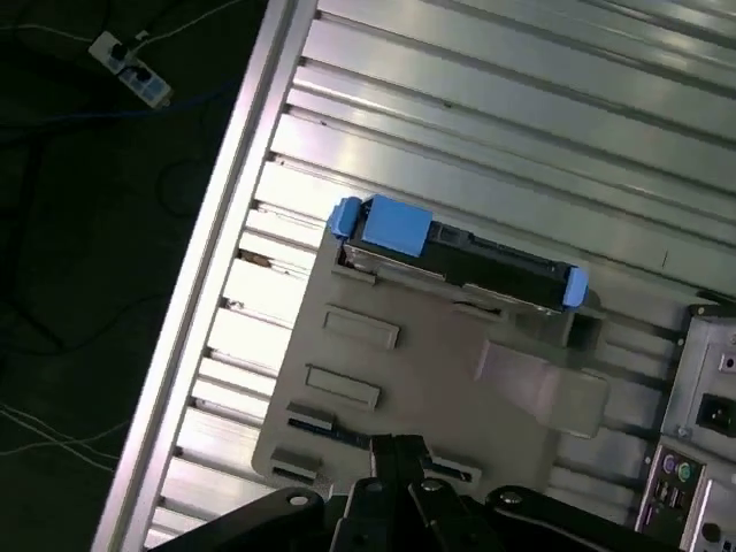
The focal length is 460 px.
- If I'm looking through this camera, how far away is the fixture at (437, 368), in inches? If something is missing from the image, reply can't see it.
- 13.5 inches
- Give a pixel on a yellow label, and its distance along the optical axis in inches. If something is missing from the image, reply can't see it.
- can't see it
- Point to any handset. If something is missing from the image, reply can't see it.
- can't see it
